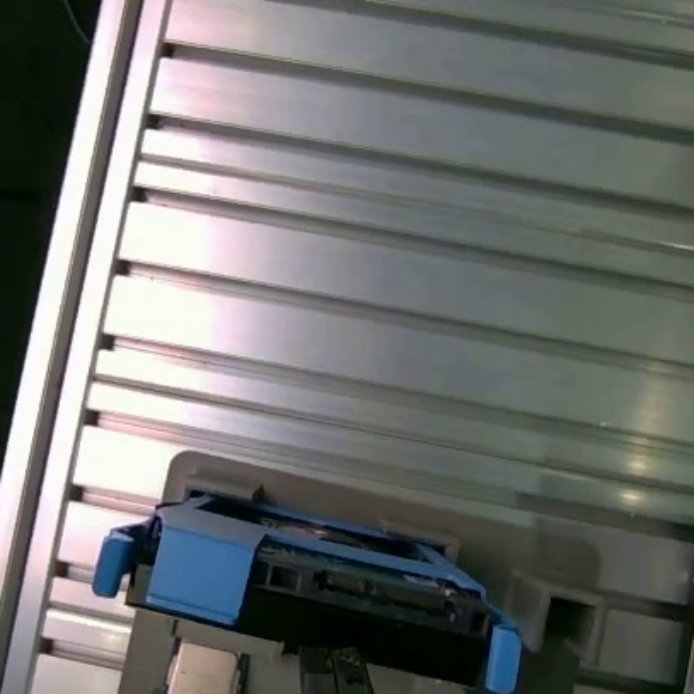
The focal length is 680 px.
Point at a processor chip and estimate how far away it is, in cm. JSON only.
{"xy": [202, 677], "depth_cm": 32.4}
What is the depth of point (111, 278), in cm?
35.3
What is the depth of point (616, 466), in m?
0.337
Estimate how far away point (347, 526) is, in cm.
31.8
